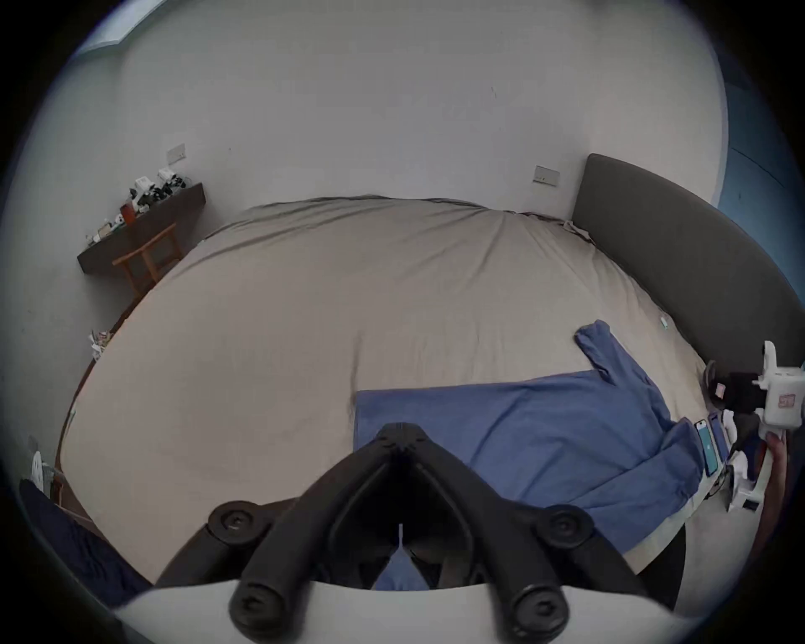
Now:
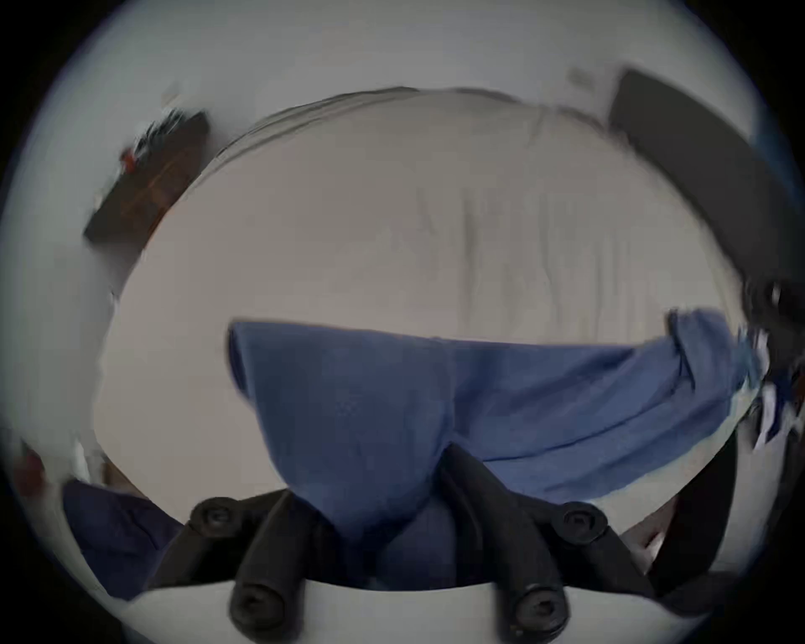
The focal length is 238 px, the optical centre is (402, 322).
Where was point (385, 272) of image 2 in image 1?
[320, 433]
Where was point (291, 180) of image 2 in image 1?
[260, 298]
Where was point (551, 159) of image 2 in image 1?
[498, 308]
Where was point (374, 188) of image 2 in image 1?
[327, 337]
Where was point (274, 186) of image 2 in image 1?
[245, 298]
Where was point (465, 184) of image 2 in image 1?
[406, 344]
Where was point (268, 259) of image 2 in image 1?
[228, 386]
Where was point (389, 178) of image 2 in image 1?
[342, 326]
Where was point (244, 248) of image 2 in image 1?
[209, 363]
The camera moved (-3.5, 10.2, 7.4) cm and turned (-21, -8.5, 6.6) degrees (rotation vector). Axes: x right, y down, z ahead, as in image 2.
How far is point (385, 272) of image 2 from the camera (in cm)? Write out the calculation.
Same point in image 1: (320, 433)
Lens distortion: too large to triangulate
Depth by eye: about 27.1 cm
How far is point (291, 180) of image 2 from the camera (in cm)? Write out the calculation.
Same point in image 1: (260, 298)
Lens distortion: too large to triangulate
Depth by eye: about 42.3 cm
